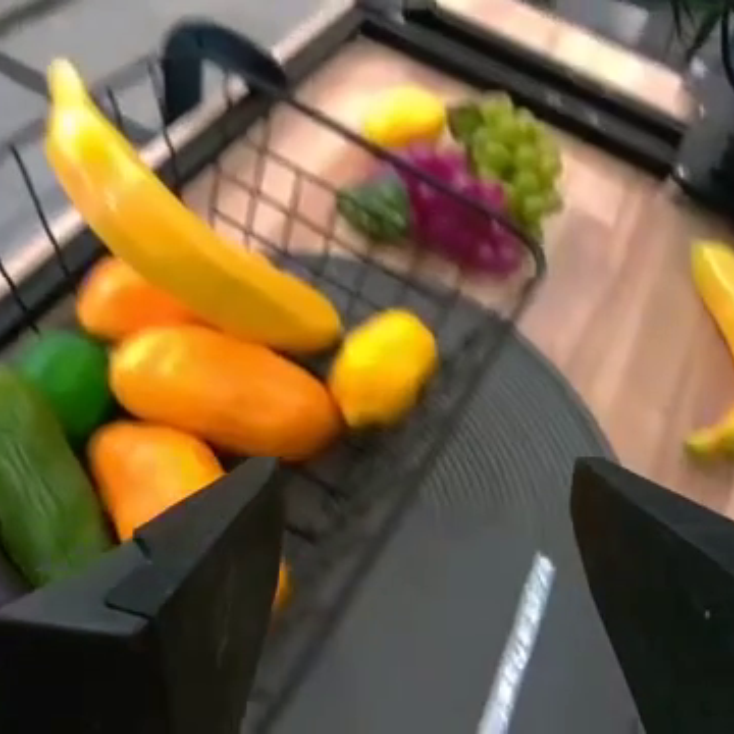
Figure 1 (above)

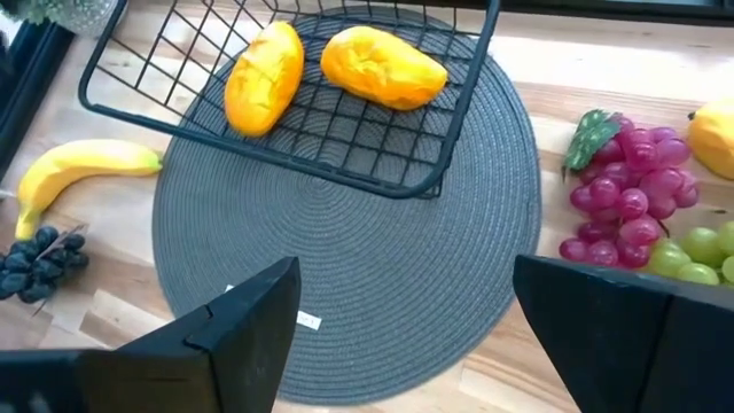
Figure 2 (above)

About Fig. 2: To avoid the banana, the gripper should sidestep right.
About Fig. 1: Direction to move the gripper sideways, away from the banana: right.
